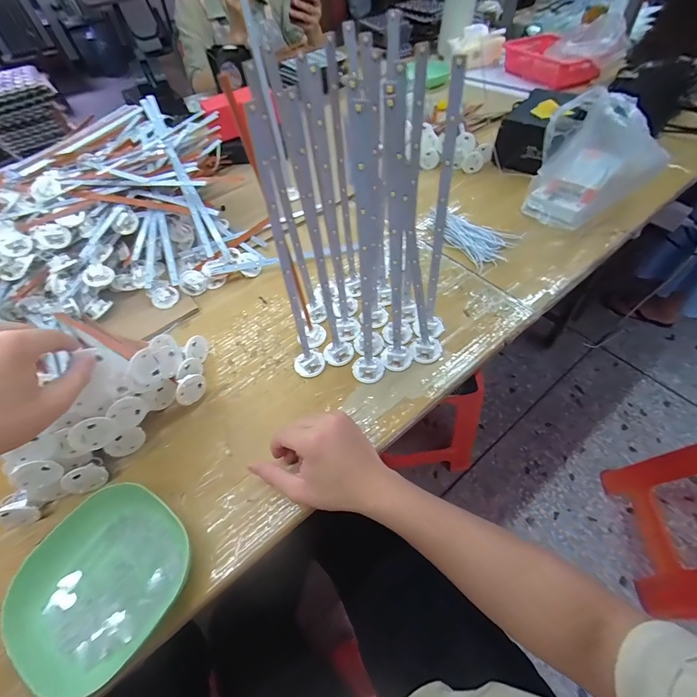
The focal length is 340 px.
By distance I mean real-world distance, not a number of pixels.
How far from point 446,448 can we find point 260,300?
683 millimetres

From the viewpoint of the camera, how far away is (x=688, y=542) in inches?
37.44

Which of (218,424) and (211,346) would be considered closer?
(218,424)

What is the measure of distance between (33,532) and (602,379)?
1535 mm

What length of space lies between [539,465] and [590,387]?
0.376m

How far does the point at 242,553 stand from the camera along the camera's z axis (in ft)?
1.063

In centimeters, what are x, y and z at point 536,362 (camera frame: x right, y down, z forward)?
(72.8, 5.3, 132.2)

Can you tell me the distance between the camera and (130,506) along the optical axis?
0.354 m

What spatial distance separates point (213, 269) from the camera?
539mm

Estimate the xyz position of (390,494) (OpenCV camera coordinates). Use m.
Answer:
(0.040, 0.140, 0.327)

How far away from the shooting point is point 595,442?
111.8cm

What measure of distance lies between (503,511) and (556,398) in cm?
45.4

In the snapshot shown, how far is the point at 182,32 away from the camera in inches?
44.06

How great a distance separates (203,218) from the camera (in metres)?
0.533

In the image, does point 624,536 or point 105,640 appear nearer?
point 105,640

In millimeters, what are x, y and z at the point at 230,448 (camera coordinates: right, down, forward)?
(-135, 114, 389)

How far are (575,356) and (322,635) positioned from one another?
124.5 centimetres

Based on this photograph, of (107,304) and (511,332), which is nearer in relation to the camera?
(511,332)

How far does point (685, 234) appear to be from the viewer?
2.662 ft

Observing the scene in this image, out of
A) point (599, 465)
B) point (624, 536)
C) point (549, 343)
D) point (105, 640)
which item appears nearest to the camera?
point (105, 640)

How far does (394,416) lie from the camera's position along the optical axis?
1.291 ft

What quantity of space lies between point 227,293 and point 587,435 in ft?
3.969

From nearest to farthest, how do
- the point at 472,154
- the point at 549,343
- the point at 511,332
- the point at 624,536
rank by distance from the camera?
1. the point at 511,332
2. the point at 472,154
3. the point at 624,536
4. the point at 549,343
